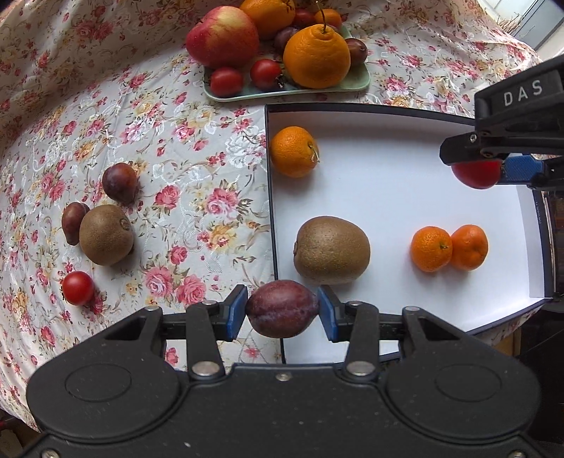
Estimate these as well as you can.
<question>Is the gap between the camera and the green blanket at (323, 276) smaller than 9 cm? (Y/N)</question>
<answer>This image doesn't seem to have a green blanket in it.</answer>
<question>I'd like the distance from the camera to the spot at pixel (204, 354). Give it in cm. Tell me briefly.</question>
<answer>The estimated depth of the spot at pixel (204, 354) from the camera is 6.6 cm.</answer>
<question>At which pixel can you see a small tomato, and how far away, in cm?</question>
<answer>(78, 288), 18.3 cm</answer>
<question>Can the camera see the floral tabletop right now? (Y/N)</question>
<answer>Y.</answer>
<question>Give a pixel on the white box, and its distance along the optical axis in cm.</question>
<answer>(405, 183), 23.5 cm</answer>
